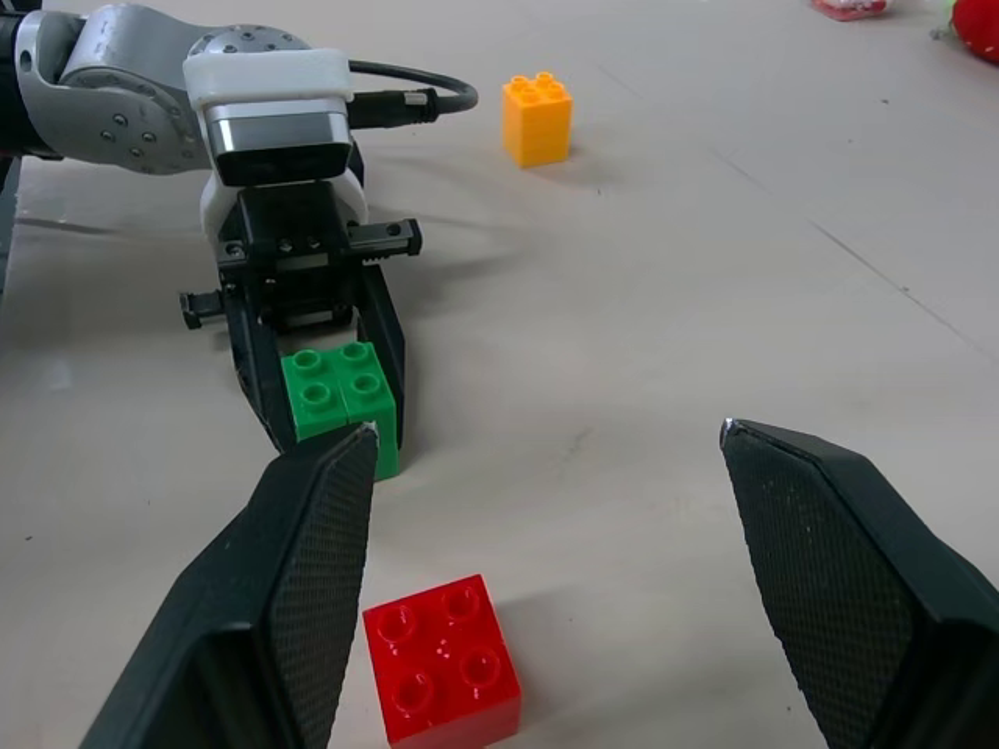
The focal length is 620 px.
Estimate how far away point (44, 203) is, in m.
0.331
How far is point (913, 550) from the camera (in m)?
0.063
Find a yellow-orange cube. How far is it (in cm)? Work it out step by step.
Position in the image: (536, 105)
Edge pixels: (538, 75), (538, 164)
Size in the image = 164 - 75 = 89 px
Actual size ≈ 4.9 cm
Distance from the camera = focal length * actual size / size in the image = 620 * 4.9 / 89 = 34.1 cm
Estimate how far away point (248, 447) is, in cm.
22.2
